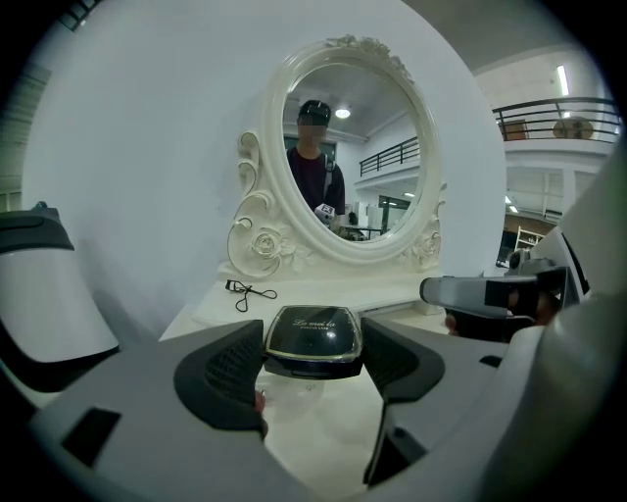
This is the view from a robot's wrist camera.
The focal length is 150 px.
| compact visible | yes |
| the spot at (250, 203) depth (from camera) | 28.5 cm |
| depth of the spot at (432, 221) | 41.0 cm |
